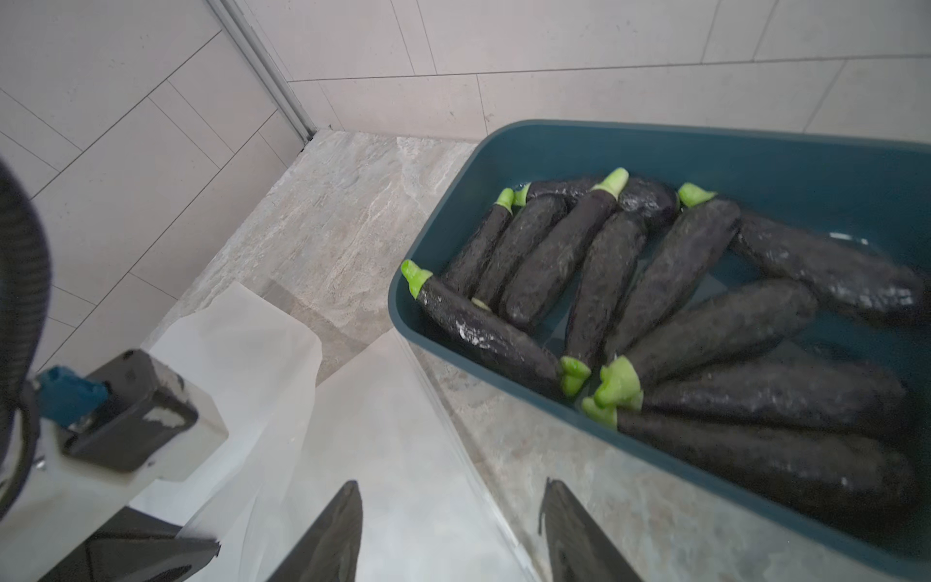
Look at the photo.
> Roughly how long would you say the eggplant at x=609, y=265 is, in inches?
5.9
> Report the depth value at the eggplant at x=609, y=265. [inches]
10.5
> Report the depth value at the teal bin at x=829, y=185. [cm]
24.0
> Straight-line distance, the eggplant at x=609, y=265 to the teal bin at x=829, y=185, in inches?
6.3
